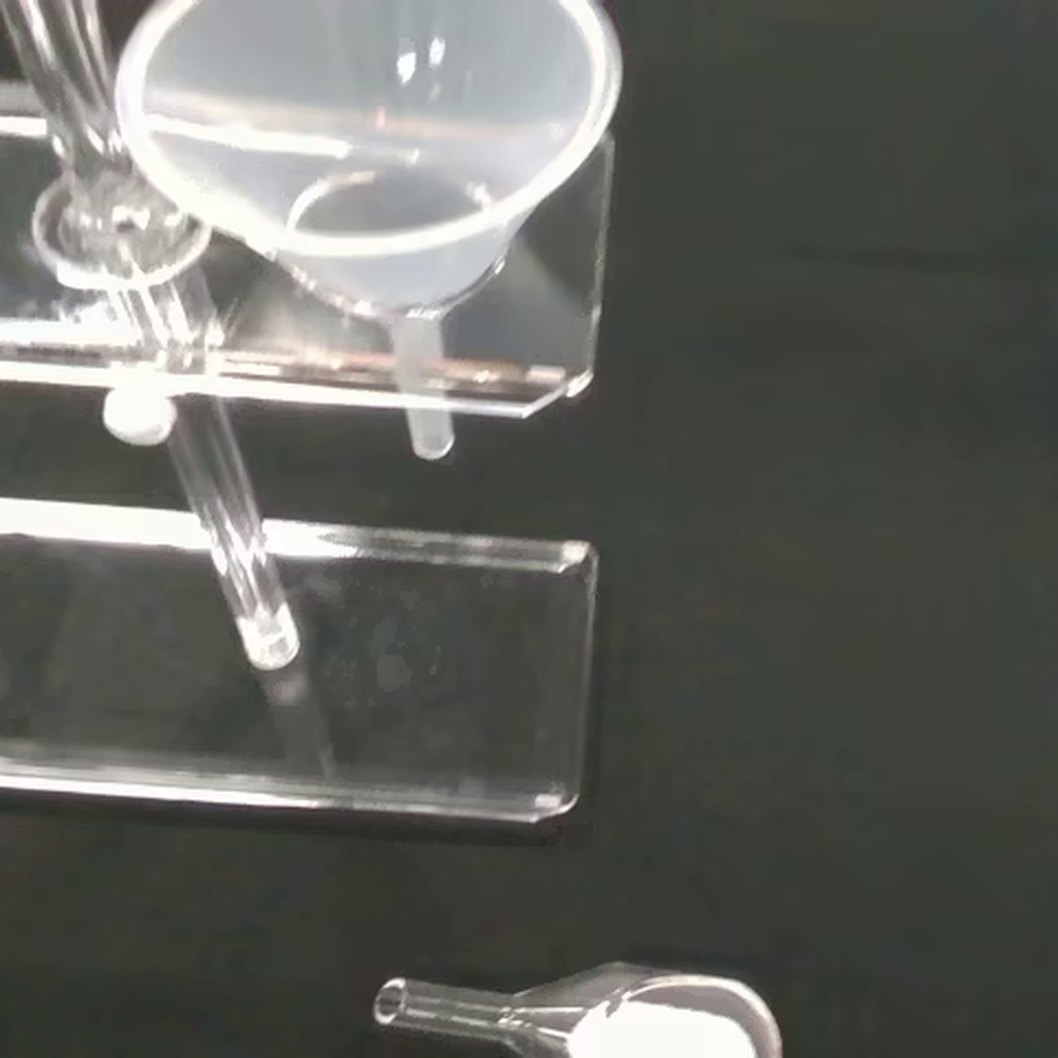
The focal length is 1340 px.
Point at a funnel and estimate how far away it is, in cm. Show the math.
Position in the image: (611, 1012)
Endpoints: (375, 1010), (768, 1010)
Span in pixels = 768 - 375 = 393 px
Physical span ≈ 10.5 cm
Distance = focal length × physical span / span in pixels = 1340 × 10.5 / 393 = 35.8 cm
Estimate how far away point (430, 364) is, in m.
0.259
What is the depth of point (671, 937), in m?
0.381
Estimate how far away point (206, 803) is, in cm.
39.9
